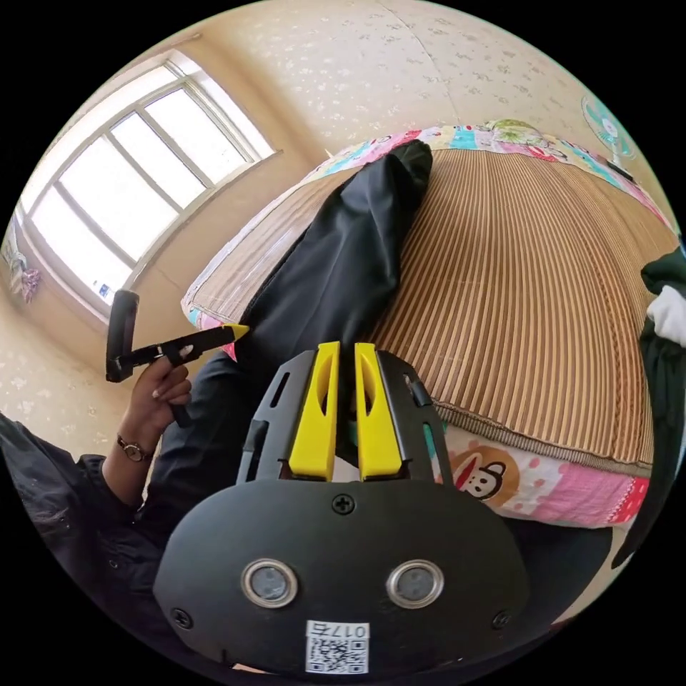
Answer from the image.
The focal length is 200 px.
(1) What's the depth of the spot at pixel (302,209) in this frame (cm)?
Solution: approximately 57.3 cm
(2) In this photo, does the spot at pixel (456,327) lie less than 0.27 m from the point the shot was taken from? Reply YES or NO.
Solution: YES
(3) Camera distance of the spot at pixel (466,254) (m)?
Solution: approximately 0.209 m
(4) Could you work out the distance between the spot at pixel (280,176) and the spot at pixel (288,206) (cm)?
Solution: approximately 99.3 cm
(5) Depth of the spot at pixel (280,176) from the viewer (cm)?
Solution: approximately 119.0 cm
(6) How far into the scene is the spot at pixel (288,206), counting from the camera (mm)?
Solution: approximately 680 mm
